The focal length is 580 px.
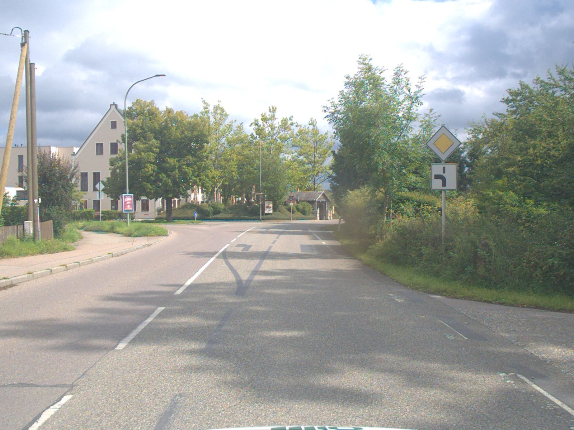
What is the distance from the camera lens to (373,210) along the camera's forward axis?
64.6ft

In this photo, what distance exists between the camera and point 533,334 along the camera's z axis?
294 inches

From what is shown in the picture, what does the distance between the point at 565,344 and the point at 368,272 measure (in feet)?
27.8

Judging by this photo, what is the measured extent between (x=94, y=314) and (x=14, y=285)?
12.7 ft

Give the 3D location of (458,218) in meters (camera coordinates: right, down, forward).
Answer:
(4.88, 0.09, 16.50)

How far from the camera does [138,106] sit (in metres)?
56.7

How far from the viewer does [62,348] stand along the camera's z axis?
647 cm

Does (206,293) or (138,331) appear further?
(206,293)

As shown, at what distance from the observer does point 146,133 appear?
56.0m

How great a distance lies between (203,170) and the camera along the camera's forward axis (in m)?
55.2

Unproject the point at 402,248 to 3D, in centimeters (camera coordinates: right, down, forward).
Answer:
(317, 87, 1588)

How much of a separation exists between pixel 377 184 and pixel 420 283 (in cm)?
746

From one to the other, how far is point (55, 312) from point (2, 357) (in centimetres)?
265

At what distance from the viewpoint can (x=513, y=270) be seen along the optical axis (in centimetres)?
1147

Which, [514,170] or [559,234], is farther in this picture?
[514,170]

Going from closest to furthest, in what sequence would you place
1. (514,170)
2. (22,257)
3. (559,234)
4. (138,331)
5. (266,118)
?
(138,331)
(559,234)
(22,257)
(514,170)
(266,118)

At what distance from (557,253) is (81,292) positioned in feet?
29.2

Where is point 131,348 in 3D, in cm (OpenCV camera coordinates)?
(-176, 143, 656)

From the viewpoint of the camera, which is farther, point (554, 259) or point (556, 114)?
point (556, 114)

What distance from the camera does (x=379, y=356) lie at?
619 centimetres

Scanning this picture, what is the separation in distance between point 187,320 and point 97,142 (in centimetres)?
7145

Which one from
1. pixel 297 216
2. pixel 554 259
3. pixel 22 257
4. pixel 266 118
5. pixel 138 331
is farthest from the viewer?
pixel 266 118

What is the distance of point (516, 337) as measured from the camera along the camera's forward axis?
24.0 ft
